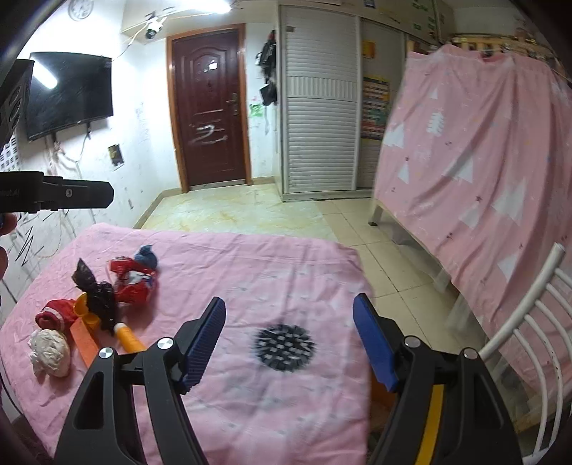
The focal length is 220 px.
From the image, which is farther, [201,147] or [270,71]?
[201,147]

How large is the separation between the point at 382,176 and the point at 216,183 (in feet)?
6.348

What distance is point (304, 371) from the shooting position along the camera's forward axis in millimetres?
158

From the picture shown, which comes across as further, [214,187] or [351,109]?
[214,187]

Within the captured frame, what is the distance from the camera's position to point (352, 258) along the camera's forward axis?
0.271 metres

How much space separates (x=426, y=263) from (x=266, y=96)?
6.008ft

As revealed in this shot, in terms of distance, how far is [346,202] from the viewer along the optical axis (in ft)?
7.103

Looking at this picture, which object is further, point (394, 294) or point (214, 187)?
point (214, 187)

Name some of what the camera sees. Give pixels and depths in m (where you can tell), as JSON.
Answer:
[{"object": "pink curtain", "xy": [478, 143]}, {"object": "black television", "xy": [70, 93]}, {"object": "white louvred cabinet", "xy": [317, 118], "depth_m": 1.734}, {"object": "dark red door", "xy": [210, 111], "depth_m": 2.041}]

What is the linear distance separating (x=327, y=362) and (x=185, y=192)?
109.07 inches

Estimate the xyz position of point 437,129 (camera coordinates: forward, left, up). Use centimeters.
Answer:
(94.9, -89.6, 68.7)

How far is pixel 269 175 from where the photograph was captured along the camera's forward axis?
261.3cm

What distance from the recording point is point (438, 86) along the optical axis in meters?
0.838

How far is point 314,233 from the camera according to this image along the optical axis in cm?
170.7

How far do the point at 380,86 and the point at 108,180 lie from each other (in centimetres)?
261.4

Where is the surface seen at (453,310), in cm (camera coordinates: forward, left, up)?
(86.6, -87.0, -34.5)

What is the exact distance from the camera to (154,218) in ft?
6.493

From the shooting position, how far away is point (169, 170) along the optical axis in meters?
2.301
